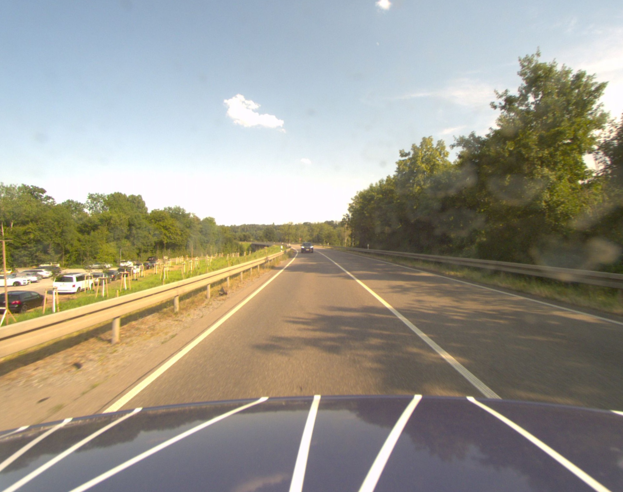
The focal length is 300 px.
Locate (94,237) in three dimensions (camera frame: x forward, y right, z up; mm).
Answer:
(66963, -47856, 1782)

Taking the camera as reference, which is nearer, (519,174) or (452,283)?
(452,283)

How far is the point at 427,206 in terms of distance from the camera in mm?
20128

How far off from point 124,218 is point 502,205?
88666 millimetres

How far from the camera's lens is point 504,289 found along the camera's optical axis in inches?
372

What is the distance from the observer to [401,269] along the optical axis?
17.7 metres

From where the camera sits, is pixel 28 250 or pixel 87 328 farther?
pixel 28 250

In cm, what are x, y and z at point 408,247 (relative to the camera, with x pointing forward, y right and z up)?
(2710, 897, -18)

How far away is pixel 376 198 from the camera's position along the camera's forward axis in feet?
132

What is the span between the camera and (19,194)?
64.2m

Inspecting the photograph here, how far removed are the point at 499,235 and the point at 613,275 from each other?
243 inches

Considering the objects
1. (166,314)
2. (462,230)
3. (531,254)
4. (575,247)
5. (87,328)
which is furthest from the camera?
(462,230)

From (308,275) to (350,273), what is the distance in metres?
2.41

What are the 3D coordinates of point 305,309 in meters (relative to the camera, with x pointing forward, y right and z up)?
(7.51, -0.13, -1.61)

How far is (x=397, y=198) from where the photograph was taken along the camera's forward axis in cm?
3089

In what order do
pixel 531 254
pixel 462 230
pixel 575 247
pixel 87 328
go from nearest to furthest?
1. pixel 87 328
2. pixel 575 247
3. pixel 531 254
4. pixel 462 230

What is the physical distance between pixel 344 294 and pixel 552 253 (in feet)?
28.6

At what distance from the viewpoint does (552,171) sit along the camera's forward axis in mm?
11995

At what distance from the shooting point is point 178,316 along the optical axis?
7.11m

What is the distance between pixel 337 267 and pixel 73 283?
27.0 metres

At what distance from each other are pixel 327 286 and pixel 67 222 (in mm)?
73699

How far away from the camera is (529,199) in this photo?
433 inches

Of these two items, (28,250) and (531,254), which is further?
(28,250)
